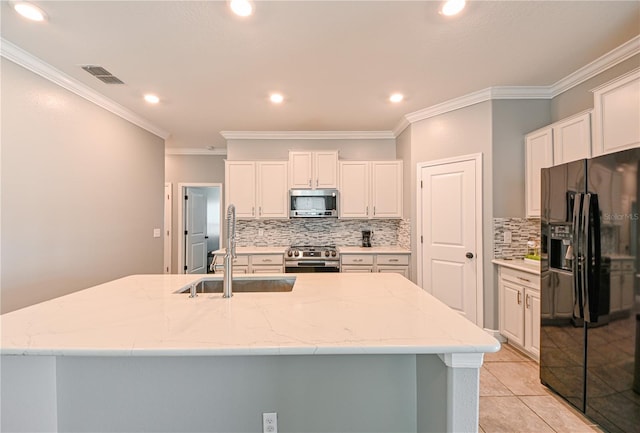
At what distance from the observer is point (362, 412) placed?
4.41 feet

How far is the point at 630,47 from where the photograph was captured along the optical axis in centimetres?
221

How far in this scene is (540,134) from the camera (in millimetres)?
2809

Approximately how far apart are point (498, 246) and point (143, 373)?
3.21 meters

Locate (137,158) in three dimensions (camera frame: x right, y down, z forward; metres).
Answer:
(-2.45, -0.78, 3.92)

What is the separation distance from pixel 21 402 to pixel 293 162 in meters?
3.53

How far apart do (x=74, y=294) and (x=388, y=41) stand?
2.63m

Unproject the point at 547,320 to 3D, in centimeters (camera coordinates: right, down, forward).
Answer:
(168, 77, 216)

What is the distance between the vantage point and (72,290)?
2.87 m

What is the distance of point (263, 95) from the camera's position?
10.3 ft

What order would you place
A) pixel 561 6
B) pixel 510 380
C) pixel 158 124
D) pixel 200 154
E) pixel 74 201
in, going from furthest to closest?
pixel 200 154, pixel 158 124, pixel 74 201, pixel 510 380, pixel 561 6

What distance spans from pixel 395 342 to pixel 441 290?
269 cm

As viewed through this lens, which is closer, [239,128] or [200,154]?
[239,128]

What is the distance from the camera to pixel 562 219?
79.5 inches

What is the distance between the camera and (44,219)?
2574 mm

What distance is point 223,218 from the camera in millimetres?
5305

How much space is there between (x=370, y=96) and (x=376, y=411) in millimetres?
2846

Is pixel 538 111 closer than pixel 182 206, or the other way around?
pixel 538 111

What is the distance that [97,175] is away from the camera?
3.21 metres

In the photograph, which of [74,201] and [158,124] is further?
[158,124]

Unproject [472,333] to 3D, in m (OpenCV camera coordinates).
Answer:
(0.58, 0.45, 1.11)

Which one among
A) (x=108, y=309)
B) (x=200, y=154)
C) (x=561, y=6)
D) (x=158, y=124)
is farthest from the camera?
(x=200, y=154)

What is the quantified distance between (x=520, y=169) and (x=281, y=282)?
274 centimetres
